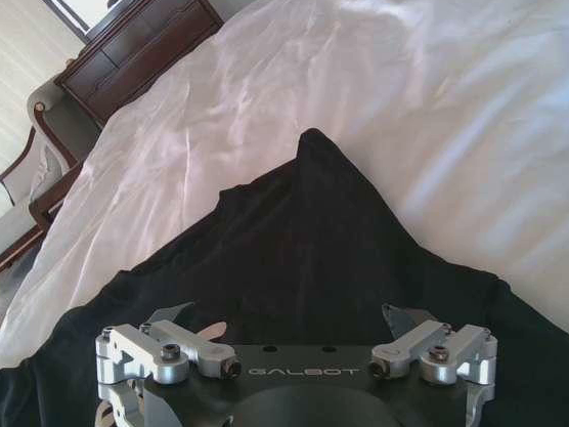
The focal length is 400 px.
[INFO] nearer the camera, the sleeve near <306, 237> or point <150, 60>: sleeve near <306, 237>
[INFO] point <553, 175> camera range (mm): 250
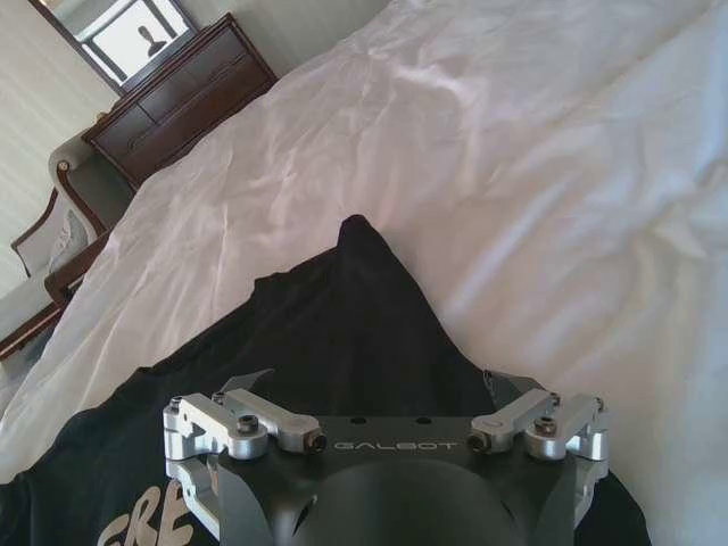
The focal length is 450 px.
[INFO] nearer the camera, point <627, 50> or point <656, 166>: point <656, 166>
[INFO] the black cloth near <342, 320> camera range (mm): 350
